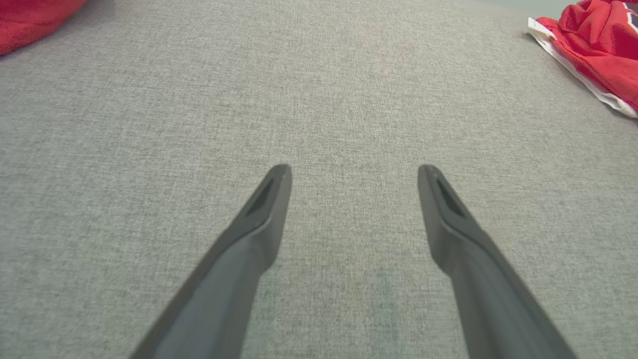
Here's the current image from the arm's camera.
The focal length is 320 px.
What's the range from the camera to the surface at 116,232 (centimetres)? Round it. Just the number.

14

How much distance separates the camera from the surface at 105,345 (centimetres)? Round it. Just the number.

12

Please report the distance between the lens and the surface at 242,159. (in centimetres) Round it. Just the number.

16

How far from the surface at 276,308 is the surface at 242,159 (centimetres)? Round it. Just the number.

7

What is the distance between the camera and the surface at 65,282 (centimetres)? Round it. Just the number.

13

What's the distance to the surface at 338,350 from the camera position (centimetres)? Round it. Just the number.

13

How far is the surface at 105,345 from the surface at 116,232 (centimetres)? Round it. Just the number.

4

Estimate depth: the surface at 276,308. (in centimetres) Round it. Just the number.

13

